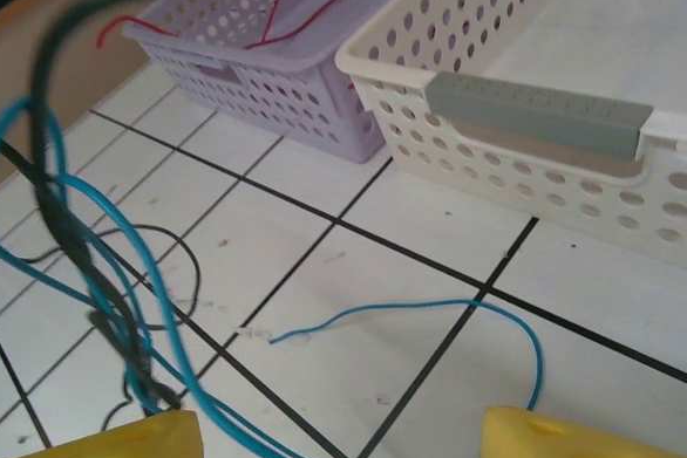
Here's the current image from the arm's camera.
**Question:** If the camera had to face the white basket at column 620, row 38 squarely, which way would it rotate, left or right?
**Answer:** right

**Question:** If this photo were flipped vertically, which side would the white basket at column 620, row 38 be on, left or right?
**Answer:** right

